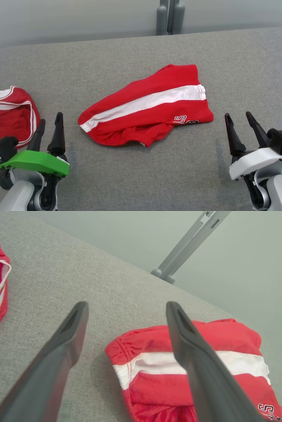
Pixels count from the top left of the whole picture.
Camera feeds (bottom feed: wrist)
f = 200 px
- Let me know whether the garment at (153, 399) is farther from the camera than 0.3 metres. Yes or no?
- No.
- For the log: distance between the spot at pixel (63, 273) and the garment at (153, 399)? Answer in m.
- 0.193 metres.
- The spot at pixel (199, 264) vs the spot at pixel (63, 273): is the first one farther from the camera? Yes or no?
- Yes.
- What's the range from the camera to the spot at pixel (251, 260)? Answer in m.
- 0.775 metres.
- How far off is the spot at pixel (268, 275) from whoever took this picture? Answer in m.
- 0.827 metres.
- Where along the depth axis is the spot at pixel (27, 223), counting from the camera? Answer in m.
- 0.296 metres.
